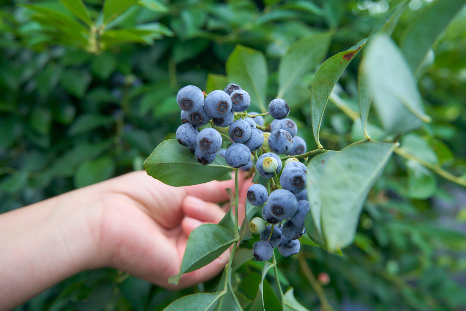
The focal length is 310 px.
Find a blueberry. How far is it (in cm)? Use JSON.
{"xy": [282, 204], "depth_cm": 14.0}
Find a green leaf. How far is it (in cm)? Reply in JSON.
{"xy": [328, 84], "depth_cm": 15.3}
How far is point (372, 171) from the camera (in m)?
0.115
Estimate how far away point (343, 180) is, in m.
0.109
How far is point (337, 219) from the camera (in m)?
0.103
